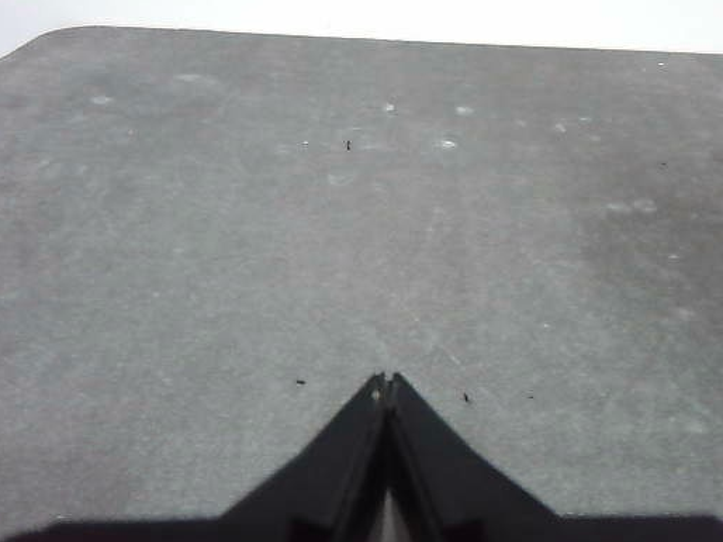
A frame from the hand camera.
From the camera's viewpoint, is the point at (26, 311) closer in than the point at (470, 224)?
Yes.
Which is further off, the point at (585, 482) or the point at (252, 128)?
The point at (252, 128).
Looking at this photo, is the point at (601, 417) or the point at (563, 220) farther from where the picture was taken?
The point at (563, 220).
What depth does the camera see the point at (471, 182) at, in m? No need to be exact.
About 0.43 metres.
Estimate how far the point at (601, 417) lies from the point at (471, 182) in the physical scene. In m, please. No need to be exact.
About 0.21 metres.
